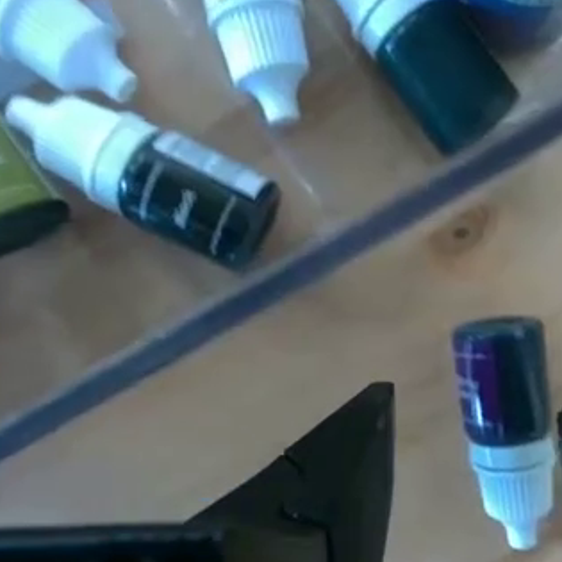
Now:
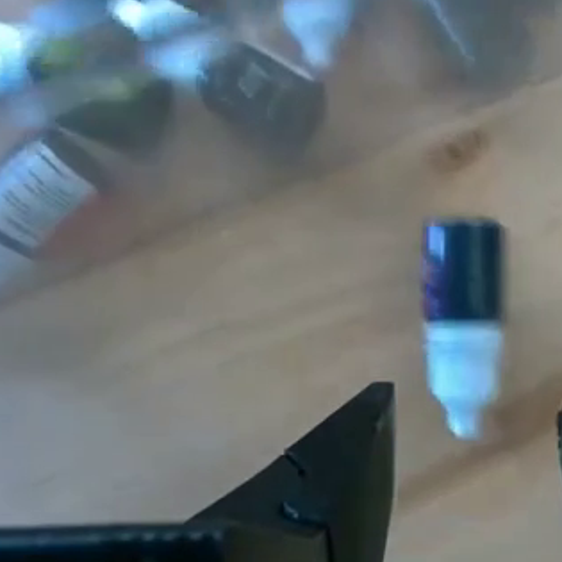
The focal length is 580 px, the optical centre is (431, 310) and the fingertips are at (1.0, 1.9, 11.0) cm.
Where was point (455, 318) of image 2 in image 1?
[508, 442]
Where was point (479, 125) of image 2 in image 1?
[482, 199]
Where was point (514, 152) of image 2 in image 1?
[525, 224]
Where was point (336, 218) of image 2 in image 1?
[328, 329]
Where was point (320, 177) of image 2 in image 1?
[295, 289]
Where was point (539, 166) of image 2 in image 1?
[555, 235]
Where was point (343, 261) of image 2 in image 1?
[344, 375]
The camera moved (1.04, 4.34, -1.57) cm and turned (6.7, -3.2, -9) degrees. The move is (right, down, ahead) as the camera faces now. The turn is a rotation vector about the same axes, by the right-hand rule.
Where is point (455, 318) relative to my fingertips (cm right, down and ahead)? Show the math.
Same point in image 1: (508, 442)
Lens distortion: small
Without the rotation = (508, 442) rotated by (-6.7, 3.2, 9) degrees = (516, 530)
Disparity in y = 530 − 318 = 212 px
Pixels from centre = 530 − 310 = 220 px
Depth = (focal length × move down − pixels from centre × move ahead) ÷ disparity = (580 × 4.34 − 220 × (-1.57)) ÷ 212 = (2517.2 − (-345.4)) ÷ 212 = 2862.6 ÷ 212 = 13.5 cm
Right of the camera = (x − centre x) × depth ÷ focal length = (455 − 431) × 13.5 ÷ 580 = 0.6 cm
Down from the camera = (y − centre y) × depth ÷ focal length = (318 − 310) × 13.5 ÷ 580 = 0.2 cm
Offset = (right, down, depth) − fingertips = (0.6, 0.2, 13.5) − (1.0, 1.9, 11.0) = (-0.4, -1.7, 2.5) cm
Between the fingers? no
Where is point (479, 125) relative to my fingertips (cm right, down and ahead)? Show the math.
Same point in image 1: (482, 199)
Lens distortion: small
Without the rotation = (482, 199) rotated by (-6.7, 3.2, 9) degrees = (525, 279)
Disparity in y = 279 − 125 = 154 px
Pixels from centre = 279 − 310 = -31 px
Depth = (focal length × move down − pixels from centre × move ahead) ÷ disparity = (580 × 4.34 − (-31) × (-1.57)) ÷ 154 = (2517.2 − 48.67) ÷ 154 = 2468.53 ÷ 154 = 16.0 cm
Right of the camera = (x − centre x) × depth ÷ focal length = (479 − 431) × 16.0 ÷ 580 = 1.3 cm
Down from the camera = (y − centre y) × depth ÷ focal length = (125 − 310) × 16.0 ÷ 580 = -5.1 cm
Offset = (right, down, depth) − fingertips = (1.3, -5.1, 16.0) − (1.0, 1.9, 11.0) = (0.3, -7.0, 5.0) cm
Between the fingers? no
